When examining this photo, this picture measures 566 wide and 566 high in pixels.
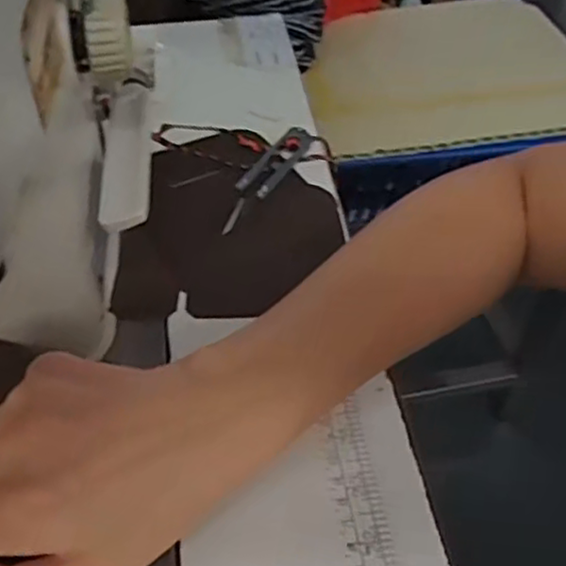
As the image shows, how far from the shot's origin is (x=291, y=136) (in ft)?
1.57

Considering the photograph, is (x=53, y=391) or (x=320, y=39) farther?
(x=320, y=39)

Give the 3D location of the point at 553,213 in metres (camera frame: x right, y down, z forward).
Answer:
(0.132, -0.034, 0.353)

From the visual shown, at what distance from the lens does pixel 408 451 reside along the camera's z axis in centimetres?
33.4

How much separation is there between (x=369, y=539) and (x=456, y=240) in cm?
13.7

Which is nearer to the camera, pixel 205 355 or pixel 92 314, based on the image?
pixel 205 355

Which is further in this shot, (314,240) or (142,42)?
(142,42)

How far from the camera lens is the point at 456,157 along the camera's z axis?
658 mm

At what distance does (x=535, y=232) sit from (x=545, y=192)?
0.02m

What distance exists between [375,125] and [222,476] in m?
0.49

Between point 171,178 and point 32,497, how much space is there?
0.27m

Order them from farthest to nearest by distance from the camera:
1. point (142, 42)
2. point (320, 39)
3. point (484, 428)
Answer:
point (484, 428), point (320, 39), point (142, 42)

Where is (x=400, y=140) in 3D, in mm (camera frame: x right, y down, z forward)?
(114, -140, 691)

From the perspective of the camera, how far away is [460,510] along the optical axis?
1.09 meters

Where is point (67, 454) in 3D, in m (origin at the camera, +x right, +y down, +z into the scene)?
(-0.071, 0.056, 0.227)

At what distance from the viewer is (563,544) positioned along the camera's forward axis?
112.7 centimetres

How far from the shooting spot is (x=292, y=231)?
0.44 metres

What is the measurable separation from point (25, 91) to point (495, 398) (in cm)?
99.9

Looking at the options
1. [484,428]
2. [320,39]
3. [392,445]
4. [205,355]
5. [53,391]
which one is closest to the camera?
[53,391]

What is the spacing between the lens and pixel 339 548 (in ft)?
0.99

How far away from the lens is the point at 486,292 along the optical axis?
1.112 ft

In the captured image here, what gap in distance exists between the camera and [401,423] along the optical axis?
344mm

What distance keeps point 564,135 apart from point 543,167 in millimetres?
337
